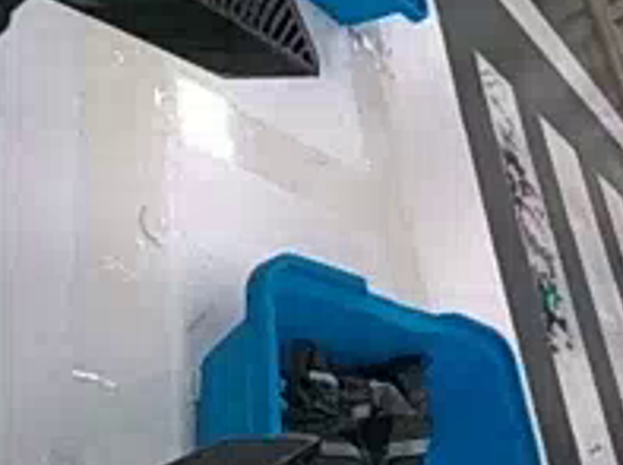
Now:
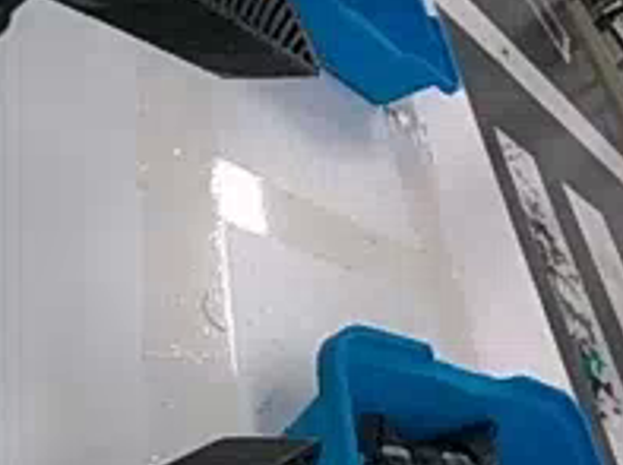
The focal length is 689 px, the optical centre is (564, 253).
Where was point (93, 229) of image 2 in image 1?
[26, 133]
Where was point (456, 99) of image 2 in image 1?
[424, 27]
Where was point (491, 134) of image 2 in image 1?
[469, 59]
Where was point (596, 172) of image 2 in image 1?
[573, 107]
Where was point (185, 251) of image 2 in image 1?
[123, 163]
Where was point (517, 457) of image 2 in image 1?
[446, 388]
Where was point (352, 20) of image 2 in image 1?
out of view
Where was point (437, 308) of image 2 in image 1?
[384, 238]
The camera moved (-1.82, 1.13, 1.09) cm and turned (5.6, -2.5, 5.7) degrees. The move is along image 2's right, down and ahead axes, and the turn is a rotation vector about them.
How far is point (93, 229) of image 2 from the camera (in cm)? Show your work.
Match in image 1: (26, 133)
Lens distortion: too large to triangulate
Estimated depth ≈ 32.0 cm
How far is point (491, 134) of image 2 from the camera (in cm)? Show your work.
Match in image 1: (469, 59)
Lens distortion: small
Without the rotation = (469, 59) rotated by (-5.6, 2.5, -5.7) degrees = (486, 139)
Shift in x = 486 - 491 = -5 px, too small to triangulate
Estimated depth ≈ 345.2 cm
